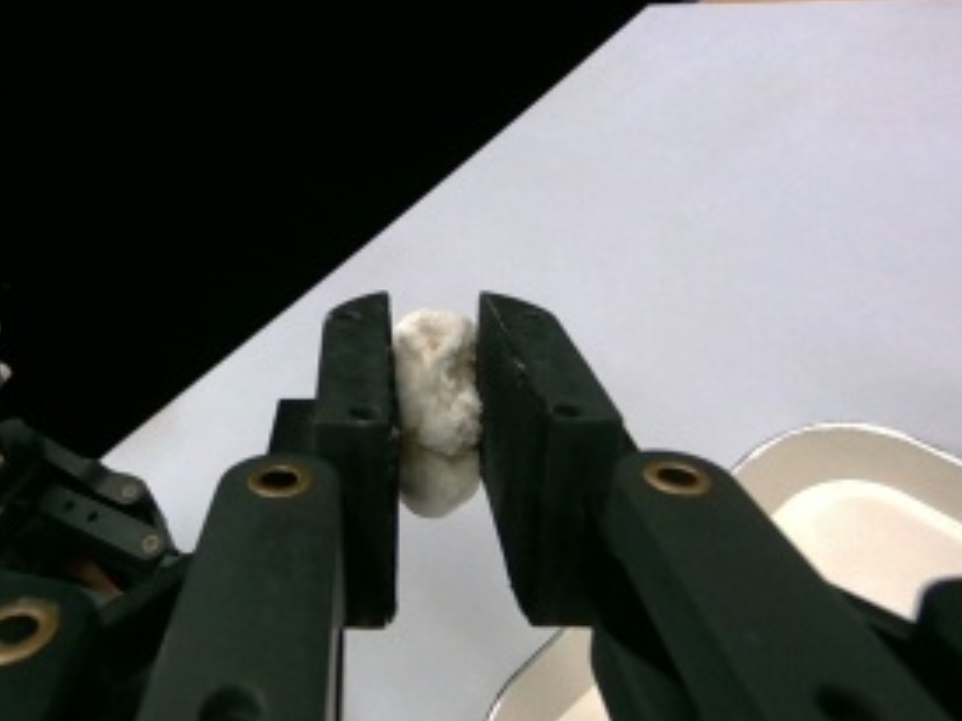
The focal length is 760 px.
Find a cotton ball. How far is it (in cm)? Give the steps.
Pixel: (428, 334)
Opposite edges: (433, 312), (444, 512)
Span in pixels = √((444 − 433)² + (512 − 312)²) = 200 px
True span ≈ 2.8 cm
Depth = focal length × true span ÷ span in pixels = 760 × 2.8 ÷ 200 = 10.6 cm
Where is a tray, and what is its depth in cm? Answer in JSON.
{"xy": [858, 488], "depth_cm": 21.4}
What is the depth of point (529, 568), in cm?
8.1
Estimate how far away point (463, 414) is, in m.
0.094
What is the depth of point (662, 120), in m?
0.426
